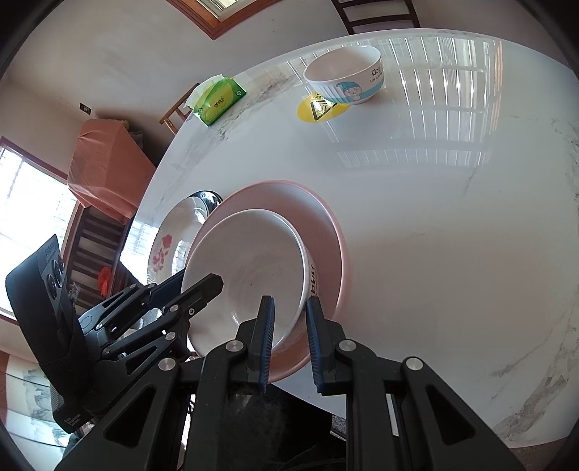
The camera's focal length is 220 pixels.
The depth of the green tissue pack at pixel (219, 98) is 44.8 cm.
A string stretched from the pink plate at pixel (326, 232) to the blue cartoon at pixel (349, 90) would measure 20.7 cm.
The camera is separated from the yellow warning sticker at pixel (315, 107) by 30.7 cm.
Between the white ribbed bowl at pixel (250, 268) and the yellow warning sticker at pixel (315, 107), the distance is 28.2 cm.
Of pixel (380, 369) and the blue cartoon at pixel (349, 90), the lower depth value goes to pixel (380, 369).
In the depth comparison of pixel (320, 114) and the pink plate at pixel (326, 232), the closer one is the pink plate at pixel (326, 232).
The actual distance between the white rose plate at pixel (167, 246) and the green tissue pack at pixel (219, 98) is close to 38.5 cm.
